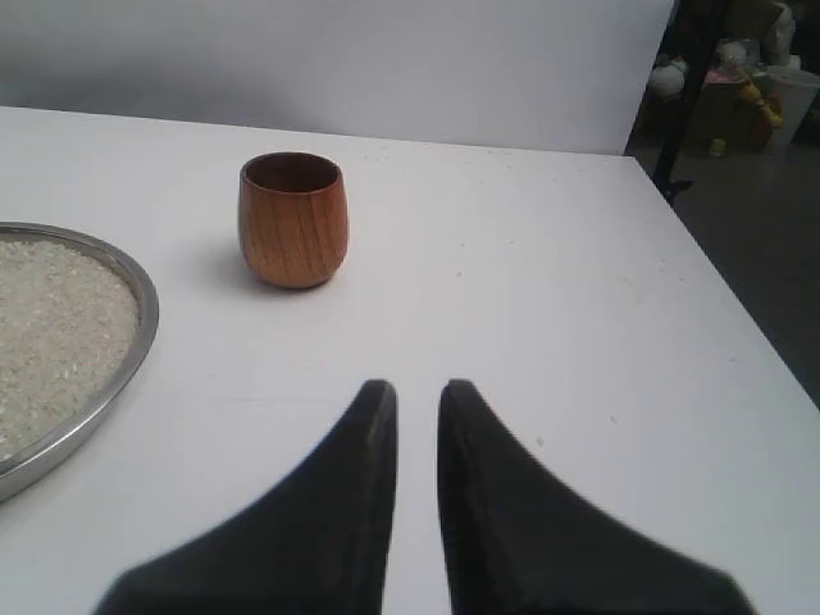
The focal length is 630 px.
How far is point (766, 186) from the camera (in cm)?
299.7
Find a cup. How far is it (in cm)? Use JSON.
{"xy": [292, 219], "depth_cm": 40.2}
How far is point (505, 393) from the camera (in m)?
0.386
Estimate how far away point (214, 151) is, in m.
0.642
